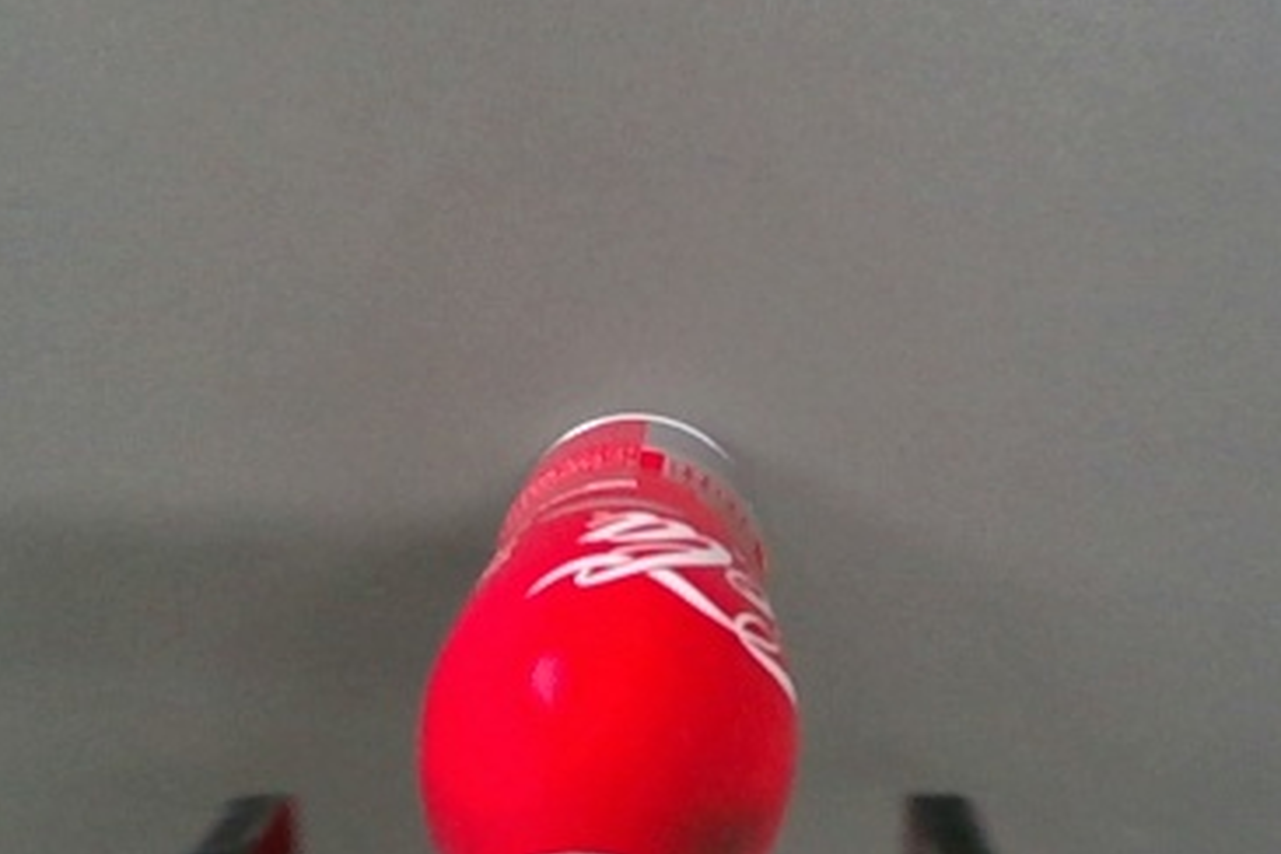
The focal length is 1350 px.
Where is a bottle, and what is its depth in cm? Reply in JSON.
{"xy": [607, 736], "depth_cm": 14.2}
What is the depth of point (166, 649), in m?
0.293
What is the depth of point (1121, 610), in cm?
29.5
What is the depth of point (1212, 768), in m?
0.301
